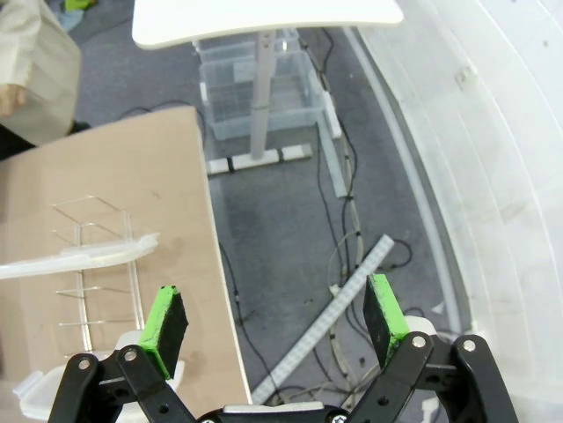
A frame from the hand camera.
Q: I'm trying to figure out how much farther back pixel x=246, y=300 is than pixel x=155, y=215. Any idea? Give it in centimeters.
A: 84.0
Q: Less than 58 cm between the lens and pixel x=180, y=285? Write 1 for yes and 0 for no.
A: 1
Q: Work out which of pixel x=427, y=132 and pixel x=149, y=277 is closer to the camera.
A: pixel x=149, y=277
